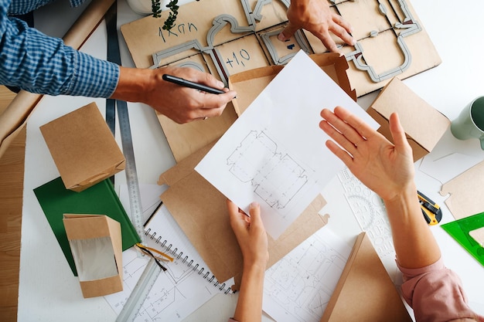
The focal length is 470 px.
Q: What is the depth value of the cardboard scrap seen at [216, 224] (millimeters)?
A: It's roughly 907 millimeters from the lens.
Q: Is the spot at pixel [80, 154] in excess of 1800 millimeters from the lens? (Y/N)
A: N.
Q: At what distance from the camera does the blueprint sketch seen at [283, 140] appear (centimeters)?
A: The camera is 89.5 centimeters from the blueprint sketch seen at [283, 140].
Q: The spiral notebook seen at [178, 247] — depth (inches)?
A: 35.7 inches, roughly.
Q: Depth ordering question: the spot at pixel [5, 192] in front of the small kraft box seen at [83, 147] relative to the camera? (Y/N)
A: N.
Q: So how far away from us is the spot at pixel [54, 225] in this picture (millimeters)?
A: It's about 890 millimeters away.
